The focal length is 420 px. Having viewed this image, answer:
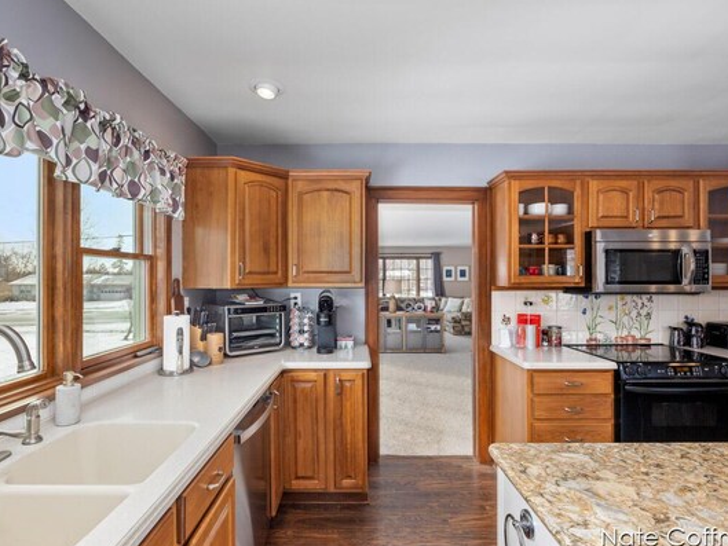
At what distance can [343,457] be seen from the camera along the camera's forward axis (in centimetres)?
250

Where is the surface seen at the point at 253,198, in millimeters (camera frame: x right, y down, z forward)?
(-702, -472, 2618)

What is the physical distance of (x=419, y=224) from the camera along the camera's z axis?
25.8 ft

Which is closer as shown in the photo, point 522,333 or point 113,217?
point 113,217

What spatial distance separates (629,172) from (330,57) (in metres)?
2.16

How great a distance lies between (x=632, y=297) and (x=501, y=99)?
1862mm

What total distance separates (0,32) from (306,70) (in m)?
1.19

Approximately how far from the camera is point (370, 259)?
315 centimetres

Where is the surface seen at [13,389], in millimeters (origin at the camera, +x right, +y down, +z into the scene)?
(-1192, 397, 1372)

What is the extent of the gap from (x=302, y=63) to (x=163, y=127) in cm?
90

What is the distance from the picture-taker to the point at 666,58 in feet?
6.50

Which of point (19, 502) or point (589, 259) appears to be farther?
point (589, 259)

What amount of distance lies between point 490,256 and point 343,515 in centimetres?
201

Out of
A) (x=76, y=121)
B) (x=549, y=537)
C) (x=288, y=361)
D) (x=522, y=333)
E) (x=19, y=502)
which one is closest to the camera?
(x=549, y=537)

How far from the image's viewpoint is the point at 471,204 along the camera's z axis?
322 cm

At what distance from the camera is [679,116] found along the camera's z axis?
2686mm

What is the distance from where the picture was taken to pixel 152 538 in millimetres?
967

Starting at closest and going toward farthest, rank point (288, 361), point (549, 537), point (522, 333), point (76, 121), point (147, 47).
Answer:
point (549, 537) → point (76, 121) → point (147, 47) → point (288, 361) → point (522, 333)

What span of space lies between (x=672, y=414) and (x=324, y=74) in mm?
2754

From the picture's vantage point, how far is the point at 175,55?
1.91 m

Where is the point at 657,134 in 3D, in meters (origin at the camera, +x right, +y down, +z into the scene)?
(2.07, -0.98, 3.01)

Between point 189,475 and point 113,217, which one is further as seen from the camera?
point 113,217

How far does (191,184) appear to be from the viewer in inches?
99.1
